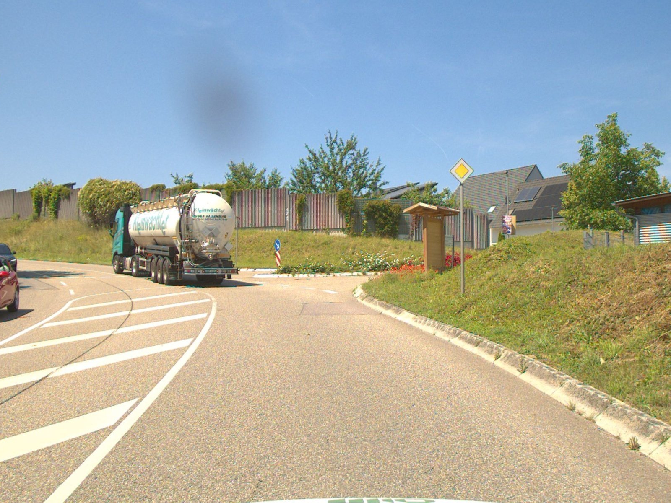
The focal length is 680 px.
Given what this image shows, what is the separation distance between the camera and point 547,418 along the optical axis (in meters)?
6.03

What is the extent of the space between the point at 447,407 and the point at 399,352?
10.7ft

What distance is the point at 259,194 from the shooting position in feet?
178

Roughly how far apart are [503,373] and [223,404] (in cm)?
340

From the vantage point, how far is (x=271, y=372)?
8425 mm

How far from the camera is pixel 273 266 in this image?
42987mm

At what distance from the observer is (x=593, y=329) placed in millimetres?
8827

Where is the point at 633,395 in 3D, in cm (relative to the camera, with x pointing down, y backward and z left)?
(124, -611, -270)

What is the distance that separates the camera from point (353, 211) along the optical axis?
5236 cm

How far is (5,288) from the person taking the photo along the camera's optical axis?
16.5 metres

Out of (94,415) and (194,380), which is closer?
(94,415)

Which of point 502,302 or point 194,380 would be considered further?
point 502,302

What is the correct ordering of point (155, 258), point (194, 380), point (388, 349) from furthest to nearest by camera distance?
point (155, 258)
point (388, 349)
point (194, 380)

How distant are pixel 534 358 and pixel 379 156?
49.2 m

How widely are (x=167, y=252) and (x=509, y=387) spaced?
79.4ft

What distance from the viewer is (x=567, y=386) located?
6.93m

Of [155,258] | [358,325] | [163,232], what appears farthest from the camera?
[155,258]

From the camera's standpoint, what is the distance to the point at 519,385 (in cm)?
743

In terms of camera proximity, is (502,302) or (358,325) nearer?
(502,302)

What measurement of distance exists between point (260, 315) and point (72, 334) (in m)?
4.53

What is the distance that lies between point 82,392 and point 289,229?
46262 millimetres

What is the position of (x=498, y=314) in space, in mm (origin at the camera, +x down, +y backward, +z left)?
(1069, -11987, -2896)

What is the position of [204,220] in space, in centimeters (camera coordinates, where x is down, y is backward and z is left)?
(-118, -2713, 522)
